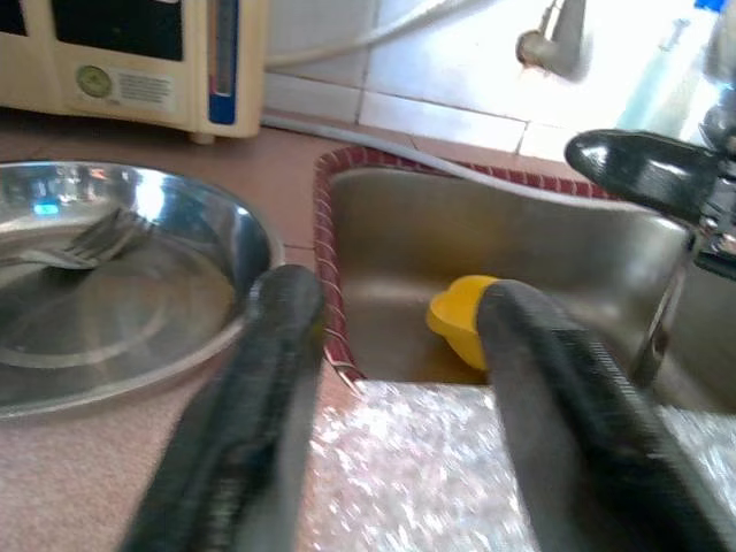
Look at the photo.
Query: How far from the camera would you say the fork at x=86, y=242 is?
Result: 216 millimeters
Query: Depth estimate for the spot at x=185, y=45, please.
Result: 292 millimeters
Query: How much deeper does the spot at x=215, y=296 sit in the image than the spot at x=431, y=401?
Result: 60 millimeters
